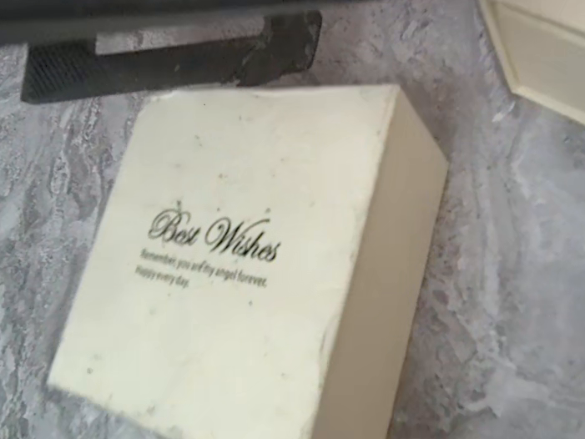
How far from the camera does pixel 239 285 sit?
122 millimetres

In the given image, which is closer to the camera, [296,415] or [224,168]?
[296,415]

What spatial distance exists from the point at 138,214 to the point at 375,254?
6.6cm

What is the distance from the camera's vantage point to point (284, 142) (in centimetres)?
12.8

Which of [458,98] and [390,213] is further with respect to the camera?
[458,98]

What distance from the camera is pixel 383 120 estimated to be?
114mm

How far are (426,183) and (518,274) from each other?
0.094 ft

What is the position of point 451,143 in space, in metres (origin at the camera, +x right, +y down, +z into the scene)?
(0.041, -0.018, 0.144)

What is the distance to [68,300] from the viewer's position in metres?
0.205

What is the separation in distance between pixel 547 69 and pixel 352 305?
0.063 metres

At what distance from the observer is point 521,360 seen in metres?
0.117

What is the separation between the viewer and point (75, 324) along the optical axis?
0.470 feet

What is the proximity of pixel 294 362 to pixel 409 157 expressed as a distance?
1.89 inches

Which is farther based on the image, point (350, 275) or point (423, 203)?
point (423, 203)

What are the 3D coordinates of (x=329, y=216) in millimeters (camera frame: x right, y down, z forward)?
(8, 0, 115)

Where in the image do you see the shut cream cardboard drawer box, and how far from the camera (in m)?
(248, 302), 0.119 m

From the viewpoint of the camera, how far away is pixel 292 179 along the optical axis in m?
0.124

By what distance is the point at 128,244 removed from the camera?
0.145 meters
